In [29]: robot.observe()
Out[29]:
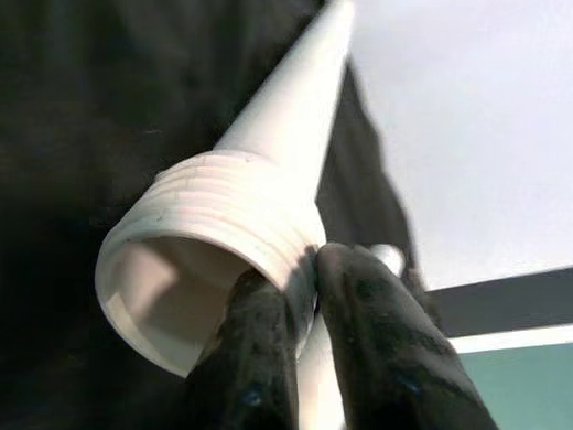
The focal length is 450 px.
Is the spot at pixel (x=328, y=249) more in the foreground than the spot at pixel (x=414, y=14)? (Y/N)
Y
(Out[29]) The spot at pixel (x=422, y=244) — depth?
508 mm
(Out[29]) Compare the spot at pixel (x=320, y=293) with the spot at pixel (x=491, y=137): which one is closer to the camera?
the spot at pixel (x=320, y=293)
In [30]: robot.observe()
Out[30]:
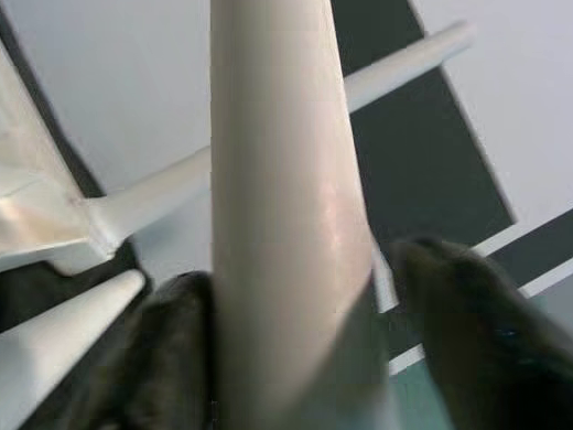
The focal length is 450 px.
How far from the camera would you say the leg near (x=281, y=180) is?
89 mm
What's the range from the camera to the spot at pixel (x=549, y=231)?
601 mm
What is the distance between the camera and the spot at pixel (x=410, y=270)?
82 mm
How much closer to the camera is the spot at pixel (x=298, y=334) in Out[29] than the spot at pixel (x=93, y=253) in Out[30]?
240 mm
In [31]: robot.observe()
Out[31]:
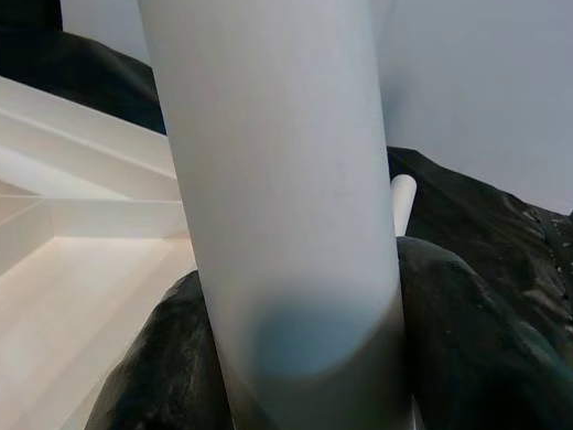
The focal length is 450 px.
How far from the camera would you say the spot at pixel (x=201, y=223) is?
67 mm
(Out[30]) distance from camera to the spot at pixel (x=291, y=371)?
78 mm
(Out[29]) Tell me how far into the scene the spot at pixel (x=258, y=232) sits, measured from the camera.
88 mm
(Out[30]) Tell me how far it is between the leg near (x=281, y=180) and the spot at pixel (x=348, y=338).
33 mm
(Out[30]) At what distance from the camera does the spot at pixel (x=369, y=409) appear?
77 mm
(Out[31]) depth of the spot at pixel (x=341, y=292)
65 mm
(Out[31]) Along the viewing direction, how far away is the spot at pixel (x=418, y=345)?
69 mm
